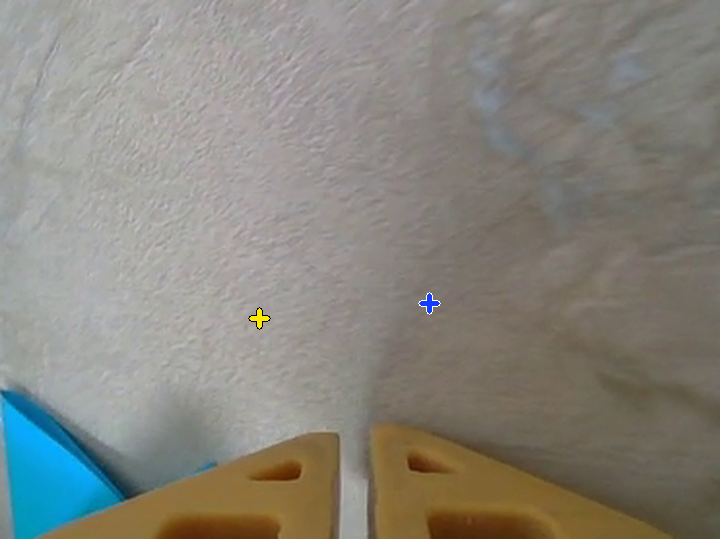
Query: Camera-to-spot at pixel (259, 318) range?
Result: 10.4cm
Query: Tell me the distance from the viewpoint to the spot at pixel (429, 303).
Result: 8.6cm
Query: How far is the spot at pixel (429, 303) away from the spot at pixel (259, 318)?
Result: 2.8cm
